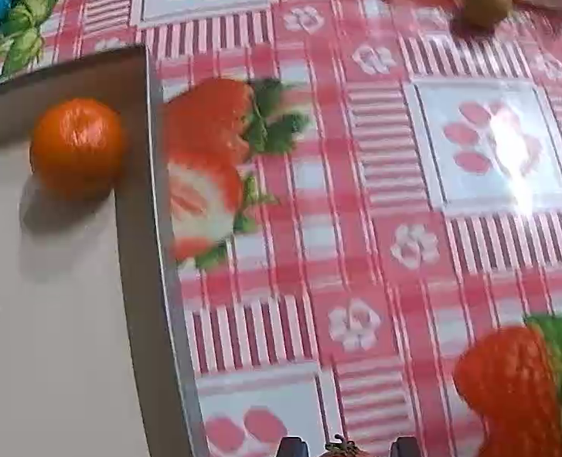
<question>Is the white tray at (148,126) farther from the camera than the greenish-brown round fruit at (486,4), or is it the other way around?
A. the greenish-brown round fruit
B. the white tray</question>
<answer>A</answer>
